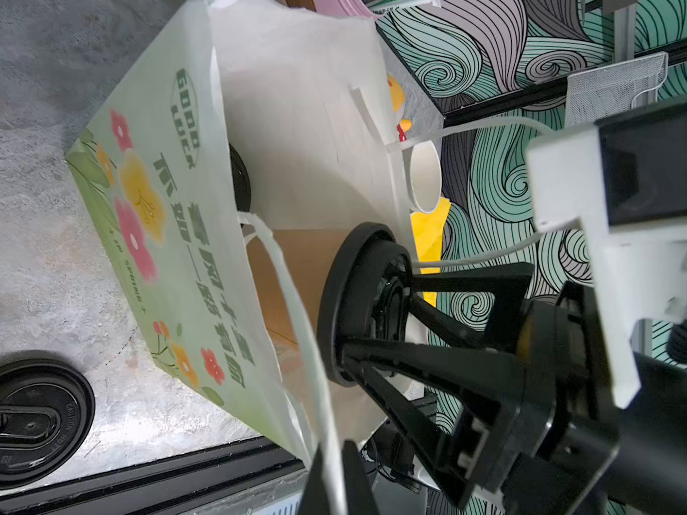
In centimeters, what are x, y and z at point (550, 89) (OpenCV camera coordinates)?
(50.2, -38.2, 82.4)

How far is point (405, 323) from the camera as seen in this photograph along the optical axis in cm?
20.2

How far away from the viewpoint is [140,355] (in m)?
0.325

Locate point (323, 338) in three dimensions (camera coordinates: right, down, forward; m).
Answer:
(-0.010, 0.037, 0.157)

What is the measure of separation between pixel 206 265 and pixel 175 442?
0.985 feet

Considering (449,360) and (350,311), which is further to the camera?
(350,311)

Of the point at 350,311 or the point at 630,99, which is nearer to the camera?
the point at 350,311

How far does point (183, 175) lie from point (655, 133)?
6.43 inches

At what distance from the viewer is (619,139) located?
0.100 meters

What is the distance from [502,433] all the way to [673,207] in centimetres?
8.3

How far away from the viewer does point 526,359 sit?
12.9 cm

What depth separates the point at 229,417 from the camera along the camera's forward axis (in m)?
0.402

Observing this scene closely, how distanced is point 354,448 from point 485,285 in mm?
132

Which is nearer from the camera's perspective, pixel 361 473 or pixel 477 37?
pixel 361 473

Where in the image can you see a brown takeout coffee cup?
[298,258]

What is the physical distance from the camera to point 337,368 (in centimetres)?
16.4

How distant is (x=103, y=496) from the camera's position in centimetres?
29.9

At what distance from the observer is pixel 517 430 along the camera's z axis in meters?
0.112
